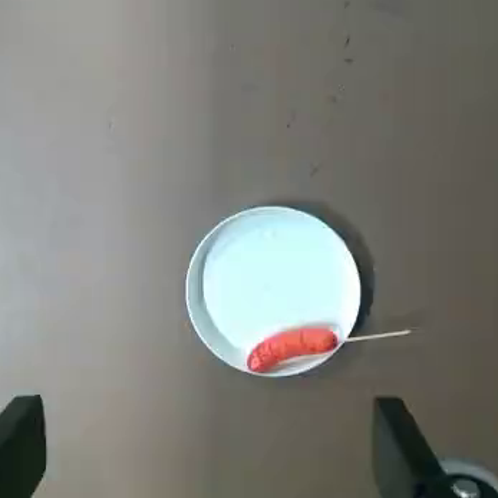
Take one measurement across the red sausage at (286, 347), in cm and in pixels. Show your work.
Physical size ≈ 9.6 cm
Opposite edges: (247, 360), (333, 332)
Apparent size = sqrt((333 - 247)^2 + (360 - 332)^2) = 90 px
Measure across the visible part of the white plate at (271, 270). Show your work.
Physical size ≈ 18.3 cm
Opposite edges: (187, 291), (359, 291)
Apparent size = 359 - 187 = 172 px
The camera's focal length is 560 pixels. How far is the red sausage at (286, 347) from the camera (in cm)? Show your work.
Depth = focal length * physical size / apparent size = 560 * 9.6 / 90 = 59.7 cm
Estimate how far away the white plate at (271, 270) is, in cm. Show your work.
Depth = focal length * physical size / apparent size = 560 * 18.3 / 172 = 59.6 cm
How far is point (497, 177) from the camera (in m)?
0.571
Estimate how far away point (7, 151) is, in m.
0.610
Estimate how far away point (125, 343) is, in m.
0.626
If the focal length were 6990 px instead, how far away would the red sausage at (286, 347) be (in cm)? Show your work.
Depth = focal length * physical size / apparent size = 6990 * 9.6 / 90 = 745.6 cm
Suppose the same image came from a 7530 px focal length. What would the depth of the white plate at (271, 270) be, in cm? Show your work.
Depth = focal length * physical size / apparent size = 7530 * 18.3 / 172 = 801.2 cm
